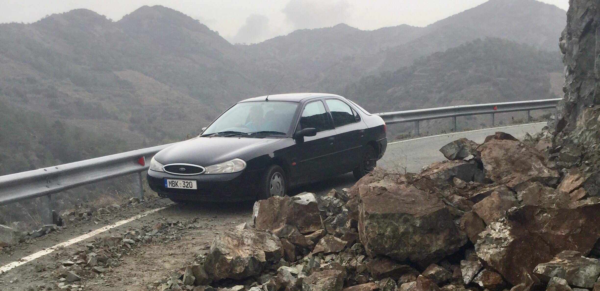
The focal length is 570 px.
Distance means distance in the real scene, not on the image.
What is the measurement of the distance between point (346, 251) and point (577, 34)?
13.7 feet

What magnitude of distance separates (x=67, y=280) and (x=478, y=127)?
17355 millimetres

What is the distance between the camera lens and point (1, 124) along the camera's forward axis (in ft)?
208

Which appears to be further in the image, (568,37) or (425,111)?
(425,111)

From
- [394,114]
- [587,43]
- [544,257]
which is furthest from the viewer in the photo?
[394,114]

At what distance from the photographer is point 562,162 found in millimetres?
6004

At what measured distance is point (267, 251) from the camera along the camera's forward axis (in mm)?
4992

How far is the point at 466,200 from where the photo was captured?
5352mm

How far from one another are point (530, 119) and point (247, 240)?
19.0m

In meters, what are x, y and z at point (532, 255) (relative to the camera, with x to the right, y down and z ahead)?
(1.60, 0.76, 3.91)

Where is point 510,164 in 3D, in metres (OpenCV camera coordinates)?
(2.27, 0.20, 6.16)

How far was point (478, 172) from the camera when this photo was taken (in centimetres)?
646

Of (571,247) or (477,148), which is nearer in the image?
(571,247)

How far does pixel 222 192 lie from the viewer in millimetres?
7238

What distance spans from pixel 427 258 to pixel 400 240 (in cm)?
25

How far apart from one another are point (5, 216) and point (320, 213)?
15934mm

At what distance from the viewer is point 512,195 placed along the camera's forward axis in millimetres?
4926

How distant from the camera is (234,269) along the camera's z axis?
184 inches

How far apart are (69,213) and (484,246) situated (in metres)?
5.83

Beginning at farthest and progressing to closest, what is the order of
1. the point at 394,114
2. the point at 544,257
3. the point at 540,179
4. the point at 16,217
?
the point at 16,217 → the point at 394,114 → the point at 540,179 → the point at 544,257

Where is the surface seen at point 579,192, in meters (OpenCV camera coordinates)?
(2.38, 0.40, 4.84)

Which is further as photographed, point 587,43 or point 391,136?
point 391,136

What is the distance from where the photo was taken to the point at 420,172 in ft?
23.2
